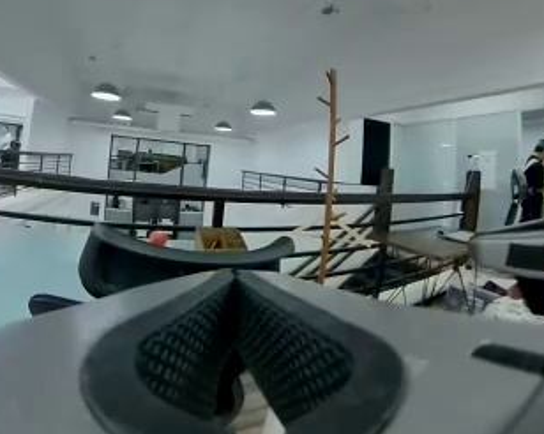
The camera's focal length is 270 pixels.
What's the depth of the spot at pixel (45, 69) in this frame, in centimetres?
350.4 cm

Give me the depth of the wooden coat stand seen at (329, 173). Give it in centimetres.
140.5 cm

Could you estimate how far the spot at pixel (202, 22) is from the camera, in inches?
141.7 in

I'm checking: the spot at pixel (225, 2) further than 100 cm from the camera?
Yes

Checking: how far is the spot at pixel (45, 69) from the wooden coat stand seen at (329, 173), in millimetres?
5708 mm

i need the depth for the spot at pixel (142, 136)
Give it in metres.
7.109 m

